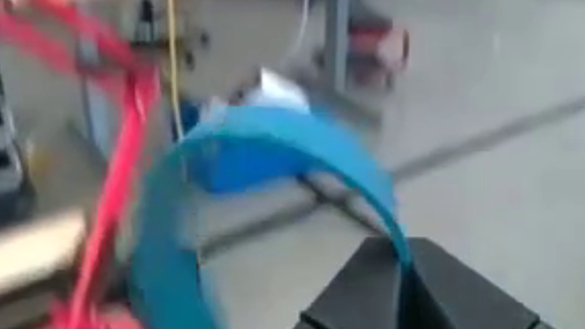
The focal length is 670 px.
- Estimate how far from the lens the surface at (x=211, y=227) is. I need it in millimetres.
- 2253 mm
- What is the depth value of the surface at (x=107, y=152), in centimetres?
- 264.2 cm
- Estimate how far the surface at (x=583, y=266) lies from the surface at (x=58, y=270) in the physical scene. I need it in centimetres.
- 179.0 cm
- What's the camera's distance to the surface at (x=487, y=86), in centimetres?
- 328.6 cm
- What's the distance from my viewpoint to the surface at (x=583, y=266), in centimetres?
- 204.1 cm
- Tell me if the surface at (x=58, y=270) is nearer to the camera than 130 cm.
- Yes
